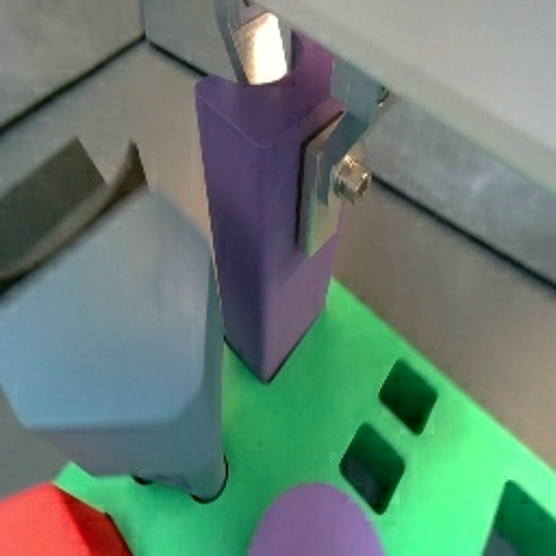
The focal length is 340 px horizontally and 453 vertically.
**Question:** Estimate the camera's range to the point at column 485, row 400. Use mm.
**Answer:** 247 millimetres

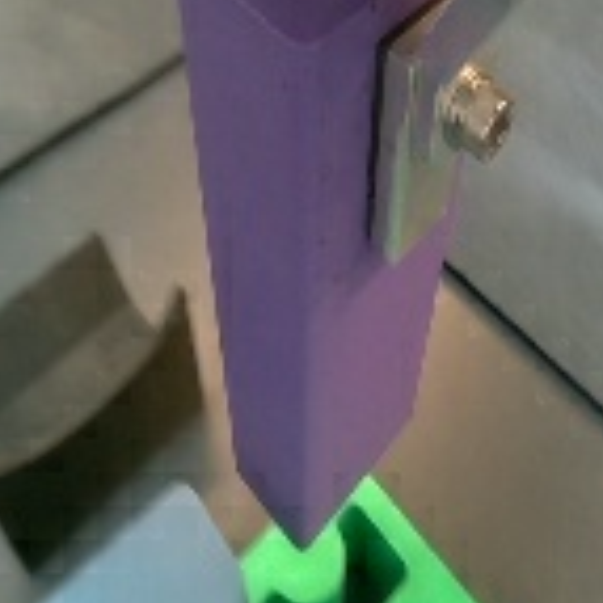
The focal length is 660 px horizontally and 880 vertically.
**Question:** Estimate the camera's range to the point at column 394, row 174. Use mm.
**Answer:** 152 millimetres

